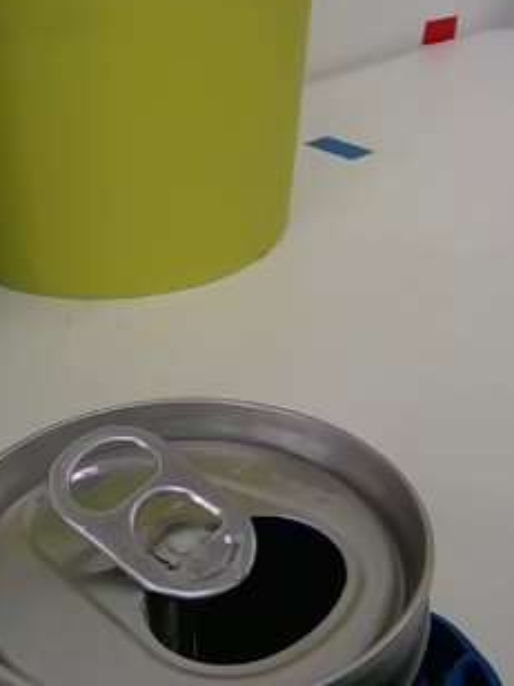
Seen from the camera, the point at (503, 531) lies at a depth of 24.1 cm.
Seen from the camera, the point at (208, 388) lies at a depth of 30.2 cm.
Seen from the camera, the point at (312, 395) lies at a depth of 29.8 cm.
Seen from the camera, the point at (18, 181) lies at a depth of 33.1 cm.
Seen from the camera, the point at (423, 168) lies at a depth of 47.8 cm.
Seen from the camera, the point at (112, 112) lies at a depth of 31.3 cm.
